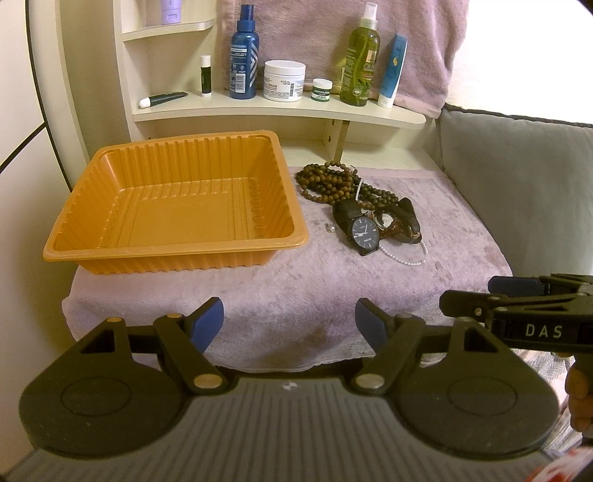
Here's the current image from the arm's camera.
The longest side of the black watch seen at x=361, y=230 is approximately 7.6 centimeters.
Measured point to point, the black watch seen at x=361, y=230 and the pale pink fluffy cloth seen at x=310, y=32 are 32.1 centimeters apart.
